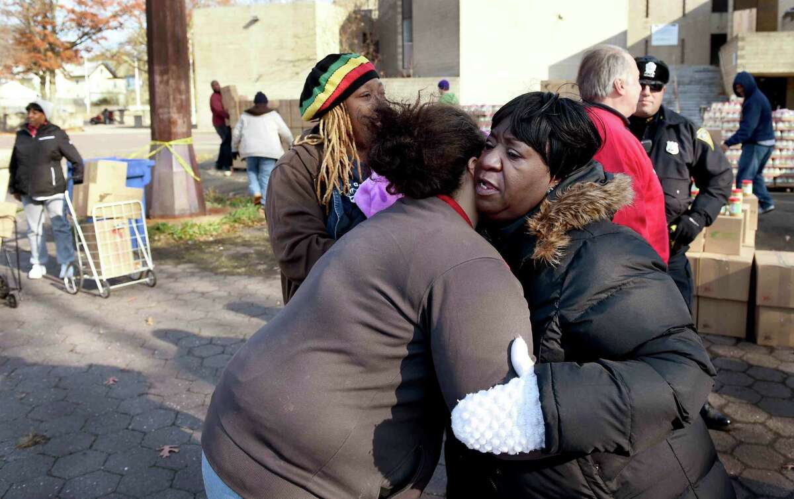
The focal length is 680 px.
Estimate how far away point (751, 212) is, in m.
6.160
